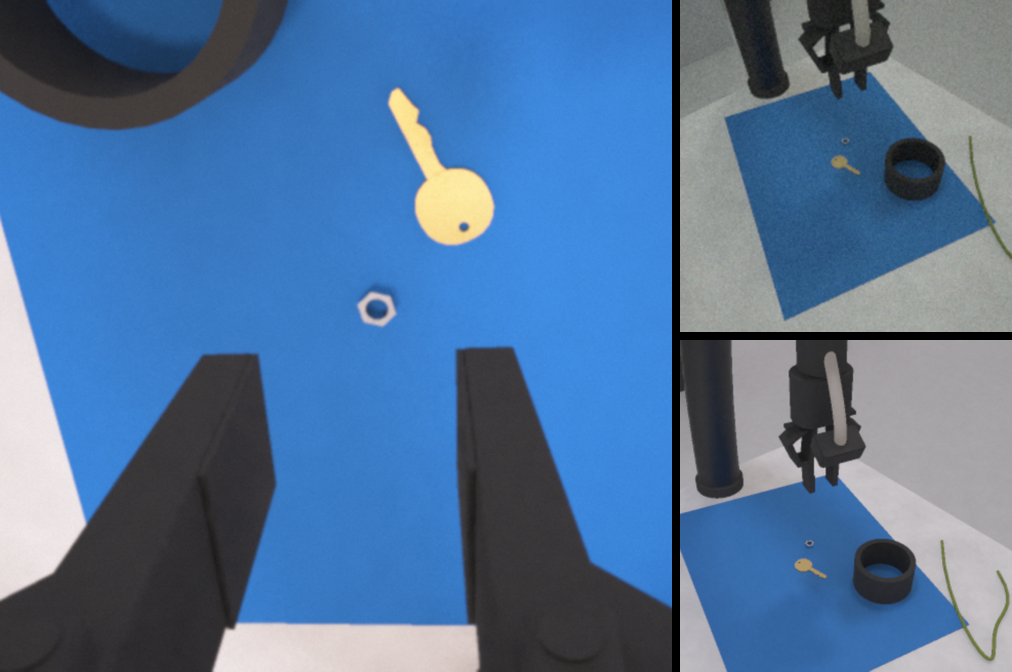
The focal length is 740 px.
Prompt: Assess if the spot at pixel <299, 666> is at a larger distance from the camera than the nut seen at <372, 316>.
(a) No (b) Yes
Response: (b) Yes

Prompt: Could you figure out which of the spot at pixel <264, 613> and the spot at pixel <637, 77> is farther away?
(a) the spot at pixel <264, 613> (b) the spot at pixel <637, 77>
Response: (a) the spot at pixel <264, 613>

Prompt: Depth of the key seen at <442, 185> from the viewer?
(a) 0.14 m (b) 0.26 m
Response: (b) 0.26 m

Prompt: What's the camera's distance to the spot at pixel <647, 573>?
(a) 0.71 m (b) 0.33 m (c) 1.51 m (d) 3.21 m
Response: (b) 0.33 m

Prompt: What's the camera depth reading for the spot at pixel <72, 488>?
(a) 0.35 m (b) 0.18 m
Response: (a) 0.35 m

Prompt: From where this photo was taken, how far away is the spot at pixel <10, 558>?
(a) 1.13 m (b) 0.37 m (c) 0.65 m
Response: (b) 0.37 m

Prompt: Find the depth of the spot at pixel <369, 663>.
(a) 0.05 m (b) 0.38 m (c) 0.10 m (d) 0.19 m
Response: (b) 0.38 m

